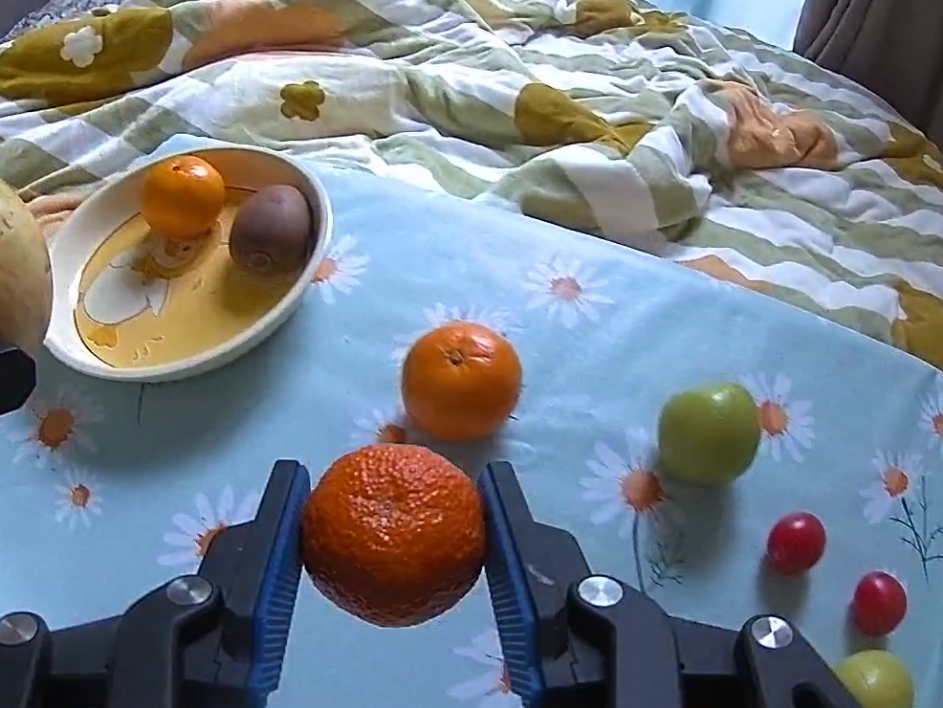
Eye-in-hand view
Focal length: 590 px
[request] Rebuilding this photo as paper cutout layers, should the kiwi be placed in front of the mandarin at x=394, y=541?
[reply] No.
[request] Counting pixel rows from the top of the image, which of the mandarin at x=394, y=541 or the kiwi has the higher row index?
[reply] The mandarin.
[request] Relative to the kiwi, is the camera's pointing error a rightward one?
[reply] Yes.
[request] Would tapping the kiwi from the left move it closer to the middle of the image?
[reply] Yes.
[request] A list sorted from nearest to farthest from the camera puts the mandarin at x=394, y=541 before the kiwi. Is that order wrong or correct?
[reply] Correct.
